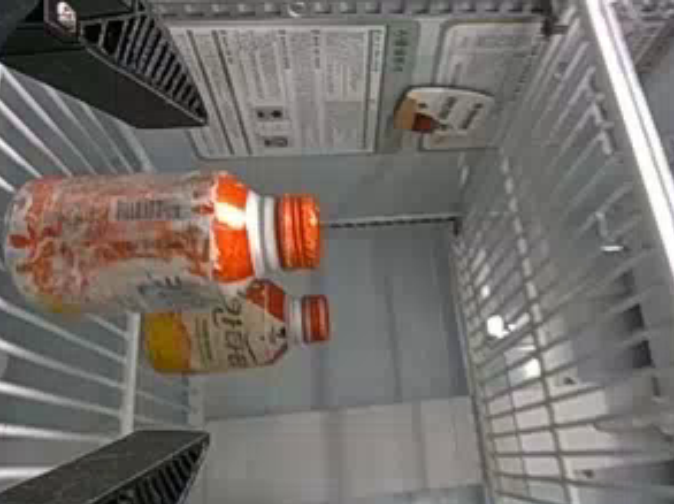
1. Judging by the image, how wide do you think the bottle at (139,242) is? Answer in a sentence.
My estimate is 0.060 meters.
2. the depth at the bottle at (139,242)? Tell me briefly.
0.207 meters.
